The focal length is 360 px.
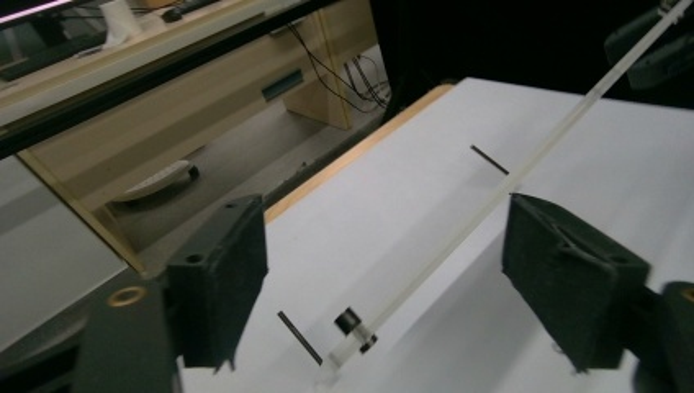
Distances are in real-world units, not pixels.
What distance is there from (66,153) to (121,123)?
0.608ft

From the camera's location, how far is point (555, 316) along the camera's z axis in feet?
0.25

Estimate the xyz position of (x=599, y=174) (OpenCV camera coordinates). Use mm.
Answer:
(298, -25, 412)

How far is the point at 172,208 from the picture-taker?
1.67m

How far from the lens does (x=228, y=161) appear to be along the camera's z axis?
6.173ft

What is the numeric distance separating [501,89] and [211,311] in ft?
2.15

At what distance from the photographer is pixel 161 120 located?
126.5cm

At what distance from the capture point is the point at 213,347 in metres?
0.07

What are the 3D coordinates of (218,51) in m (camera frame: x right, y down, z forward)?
(-0.360, -0.408, 0.999)

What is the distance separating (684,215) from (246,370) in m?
0.45

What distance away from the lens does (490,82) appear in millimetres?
639

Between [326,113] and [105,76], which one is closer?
[105,76]

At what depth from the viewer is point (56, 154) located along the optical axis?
1100mm

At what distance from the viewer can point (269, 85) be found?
149.2 cm

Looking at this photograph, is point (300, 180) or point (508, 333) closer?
point (508, 333)

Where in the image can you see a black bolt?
[351,321]

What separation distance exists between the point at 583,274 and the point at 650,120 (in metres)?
0.54

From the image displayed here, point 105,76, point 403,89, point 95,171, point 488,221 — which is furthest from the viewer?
point 403,89
